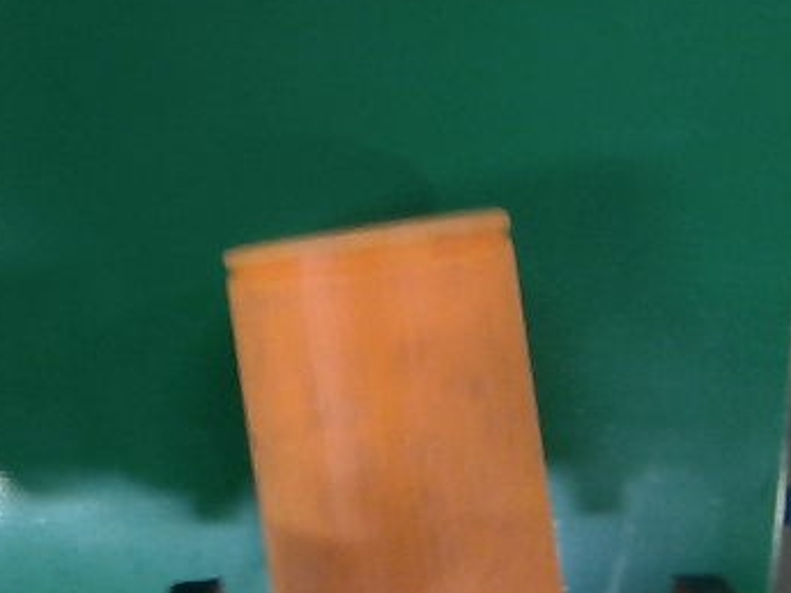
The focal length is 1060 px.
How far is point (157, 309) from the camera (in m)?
0.183
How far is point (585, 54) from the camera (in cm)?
18.4
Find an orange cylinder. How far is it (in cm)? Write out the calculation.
Pixel: (382, 341)
Endpoints: (265, 529), (547, 488)
Size in pixels = √((547 - 265)² + (529 - 488)²) = 285 px
Physical size ≈ 4.4 cm
Distance from the camera = focal length × physical size / size in pixels = 1060 × 4.4 / 285 = 16.4 cm
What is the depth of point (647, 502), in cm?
18.7
